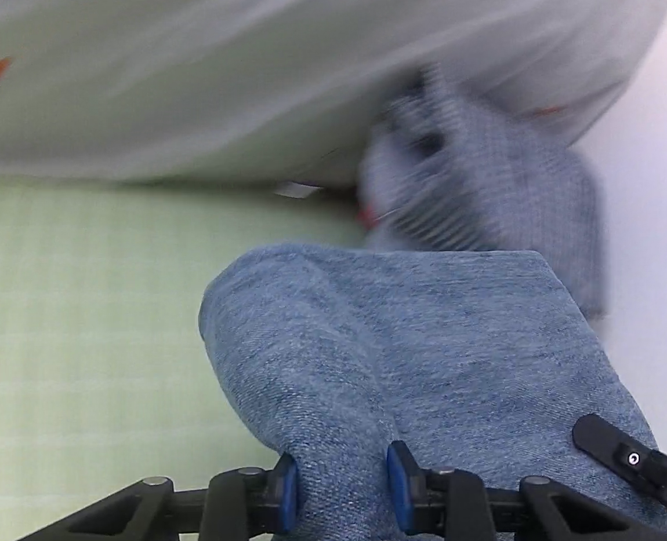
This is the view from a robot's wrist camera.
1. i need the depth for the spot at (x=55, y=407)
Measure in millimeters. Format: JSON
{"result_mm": 311}
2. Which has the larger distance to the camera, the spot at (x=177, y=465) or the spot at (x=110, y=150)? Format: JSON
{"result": "spot at (x=110, y=150)"}
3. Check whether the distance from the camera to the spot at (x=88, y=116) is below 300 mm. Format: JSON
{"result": false}
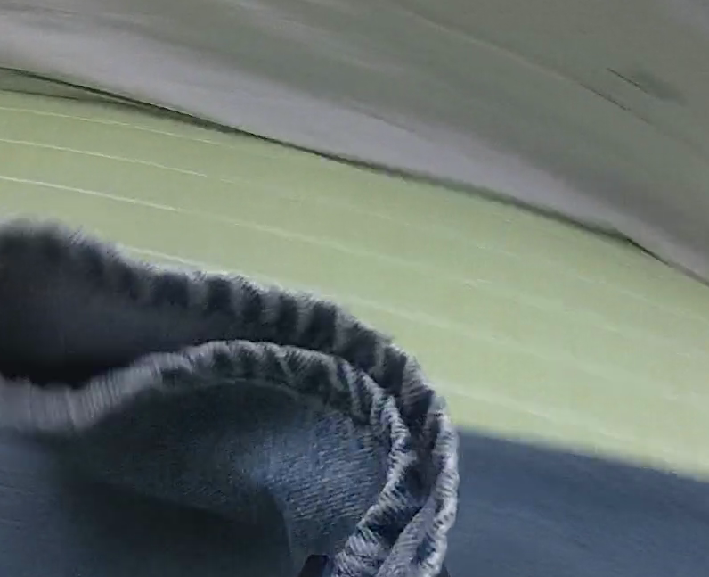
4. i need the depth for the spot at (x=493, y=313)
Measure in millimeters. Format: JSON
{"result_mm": 374}
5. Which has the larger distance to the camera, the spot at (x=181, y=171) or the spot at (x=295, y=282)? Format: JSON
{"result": "spot at (x=181, y=171)"}
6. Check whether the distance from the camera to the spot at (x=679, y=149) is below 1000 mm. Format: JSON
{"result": true}
